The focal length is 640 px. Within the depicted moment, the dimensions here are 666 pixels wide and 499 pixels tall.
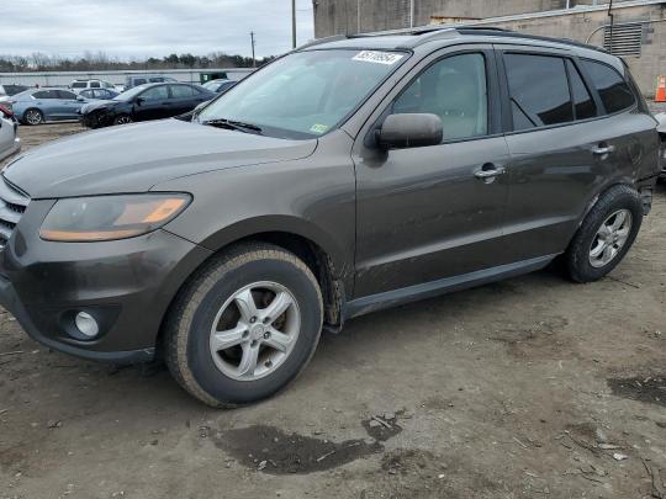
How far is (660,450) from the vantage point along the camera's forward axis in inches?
108

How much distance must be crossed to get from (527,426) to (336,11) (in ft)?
194

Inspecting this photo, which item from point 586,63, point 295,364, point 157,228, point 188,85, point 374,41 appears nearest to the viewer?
point 157,228

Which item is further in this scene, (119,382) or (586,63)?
(586,63)

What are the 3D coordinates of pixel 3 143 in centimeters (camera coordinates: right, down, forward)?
(-429, -138, 812)

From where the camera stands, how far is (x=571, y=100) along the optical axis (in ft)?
14.2

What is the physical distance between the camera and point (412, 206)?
3.32 m

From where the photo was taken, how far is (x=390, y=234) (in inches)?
129

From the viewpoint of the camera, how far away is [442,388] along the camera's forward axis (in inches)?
127

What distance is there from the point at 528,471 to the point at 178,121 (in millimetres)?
2707

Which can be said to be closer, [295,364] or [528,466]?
[528,466]

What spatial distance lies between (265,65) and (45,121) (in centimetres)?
2175

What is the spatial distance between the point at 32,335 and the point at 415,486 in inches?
67.0

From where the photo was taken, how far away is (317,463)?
261 centimetres

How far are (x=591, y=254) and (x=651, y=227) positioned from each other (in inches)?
89.8

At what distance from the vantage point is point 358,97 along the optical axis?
130 inches

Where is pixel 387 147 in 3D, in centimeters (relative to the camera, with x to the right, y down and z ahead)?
(27, -51, 314)

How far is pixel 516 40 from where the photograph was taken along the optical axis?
159 inches

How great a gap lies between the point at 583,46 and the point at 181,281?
11.7 feet

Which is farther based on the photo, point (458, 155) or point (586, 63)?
point (586, 63)

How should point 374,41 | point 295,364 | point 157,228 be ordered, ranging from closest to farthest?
point 157,228, point 295,364, point 374,41

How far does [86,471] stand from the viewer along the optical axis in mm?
2532

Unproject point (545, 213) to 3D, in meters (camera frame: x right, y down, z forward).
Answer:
(1.36, -0.23, 4.09)
